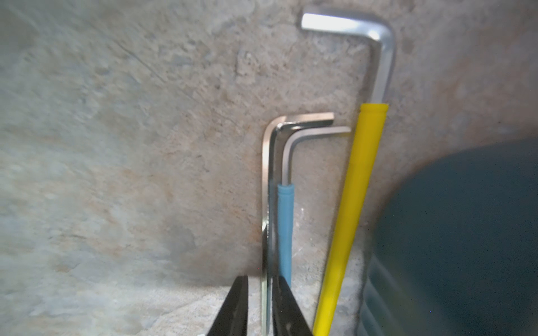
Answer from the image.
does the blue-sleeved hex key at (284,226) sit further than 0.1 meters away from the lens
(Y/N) N.
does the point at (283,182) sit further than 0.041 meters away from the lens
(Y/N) Y.
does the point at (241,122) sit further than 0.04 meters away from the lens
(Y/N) Y.
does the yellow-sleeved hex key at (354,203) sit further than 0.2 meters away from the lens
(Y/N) N.
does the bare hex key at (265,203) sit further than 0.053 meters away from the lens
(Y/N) Y.
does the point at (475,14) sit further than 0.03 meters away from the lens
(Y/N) Y.
